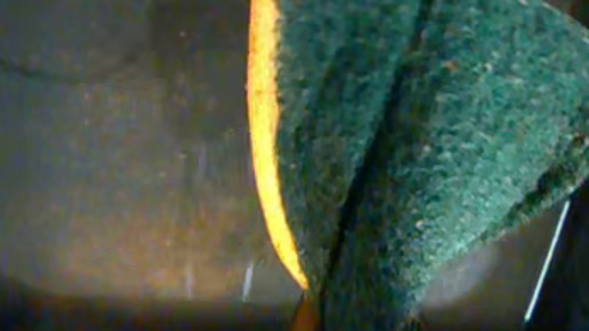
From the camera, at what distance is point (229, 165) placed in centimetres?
15.1

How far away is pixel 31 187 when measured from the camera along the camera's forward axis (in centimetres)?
15.0

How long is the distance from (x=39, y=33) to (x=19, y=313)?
80 mm

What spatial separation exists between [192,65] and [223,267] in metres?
0.06

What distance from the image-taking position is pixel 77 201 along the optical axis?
153 mm

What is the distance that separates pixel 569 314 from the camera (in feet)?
0.52

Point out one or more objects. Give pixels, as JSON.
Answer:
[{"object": "sponge", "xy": [413, 129]}]

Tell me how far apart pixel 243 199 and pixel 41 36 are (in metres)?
0.06

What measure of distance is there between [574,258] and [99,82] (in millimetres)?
139

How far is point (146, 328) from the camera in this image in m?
0.17

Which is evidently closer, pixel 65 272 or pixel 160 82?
pixel 160 82

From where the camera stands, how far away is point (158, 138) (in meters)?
0.15

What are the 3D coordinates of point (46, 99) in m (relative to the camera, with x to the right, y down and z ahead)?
(-0.059, -0.016, 0.140)

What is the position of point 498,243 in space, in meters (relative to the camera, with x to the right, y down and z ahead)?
(0.063, 0.024, 0.167)

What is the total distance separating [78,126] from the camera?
144 mm

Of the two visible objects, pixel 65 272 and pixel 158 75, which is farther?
pixel 65 272

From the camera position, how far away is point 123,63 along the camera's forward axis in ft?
0.45

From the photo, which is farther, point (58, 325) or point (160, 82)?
point (58, 325)
